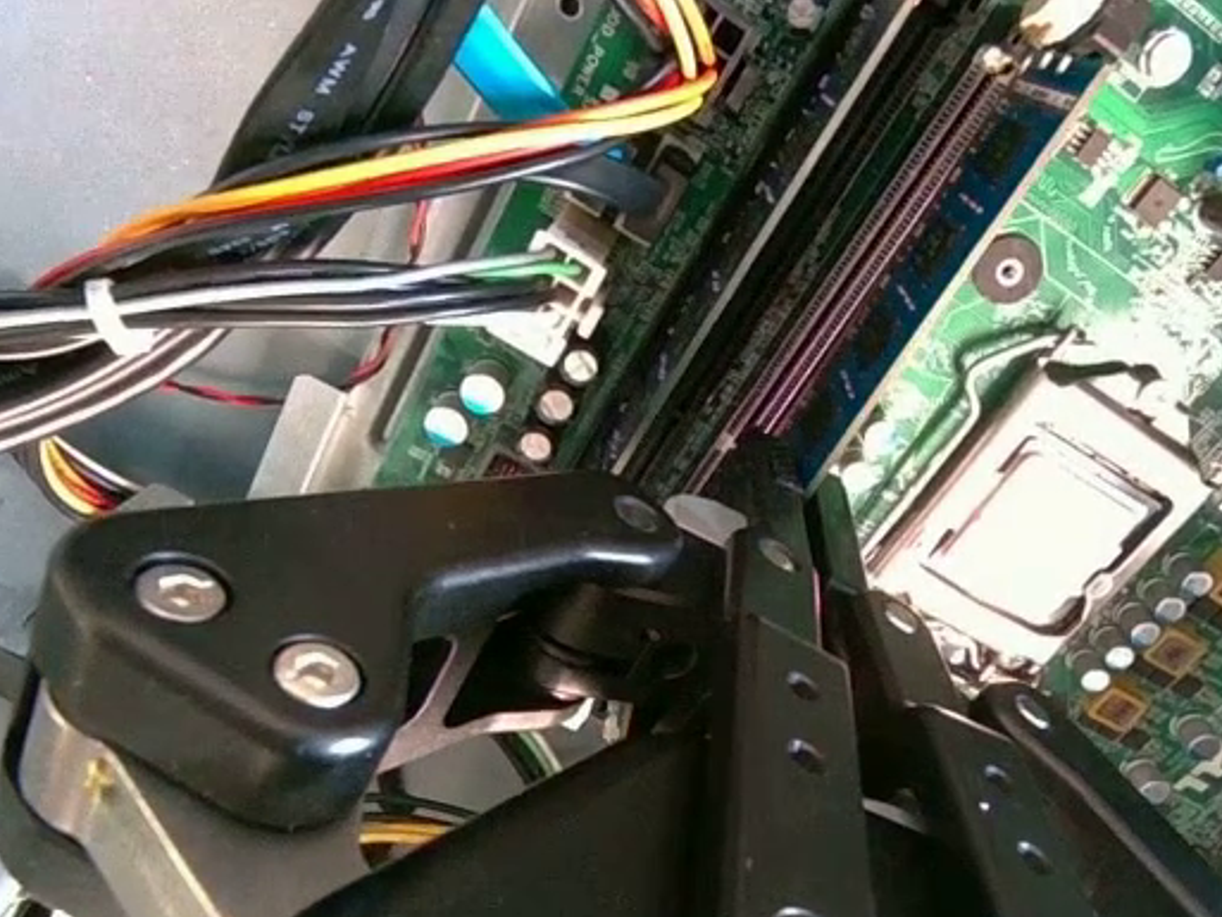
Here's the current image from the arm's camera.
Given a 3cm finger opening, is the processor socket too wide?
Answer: yes
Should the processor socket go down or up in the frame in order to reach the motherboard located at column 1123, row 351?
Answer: up
